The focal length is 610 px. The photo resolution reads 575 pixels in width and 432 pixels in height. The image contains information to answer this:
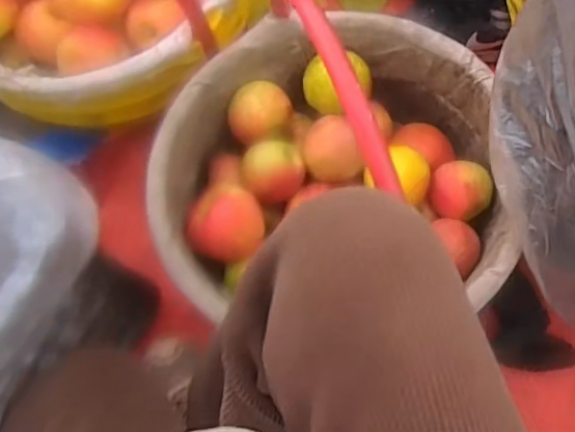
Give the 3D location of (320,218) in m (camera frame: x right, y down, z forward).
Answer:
(0.021, 0.000, 0.364)

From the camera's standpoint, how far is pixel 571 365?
70.8 centimetres

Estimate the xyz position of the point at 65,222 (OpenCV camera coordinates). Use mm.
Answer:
(-175, 1, 544)

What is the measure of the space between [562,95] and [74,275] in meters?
0.44

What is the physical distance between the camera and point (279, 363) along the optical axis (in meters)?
0.40

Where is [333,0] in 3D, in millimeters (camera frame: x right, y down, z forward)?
(74, -341, 926)

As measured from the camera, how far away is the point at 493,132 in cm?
55.0

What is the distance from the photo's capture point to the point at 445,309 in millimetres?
353

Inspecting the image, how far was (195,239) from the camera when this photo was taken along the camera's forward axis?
0.64 meters

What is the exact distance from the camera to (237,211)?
0.67m

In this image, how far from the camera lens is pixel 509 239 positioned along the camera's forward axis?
57.8 cm

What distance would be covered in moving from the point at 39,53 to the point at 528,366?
68.2 cm

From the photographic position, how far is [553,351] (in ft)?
2.34

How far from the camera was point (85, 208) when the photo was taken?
56.1 cm

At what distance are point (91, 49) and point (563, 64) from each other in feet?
1.72
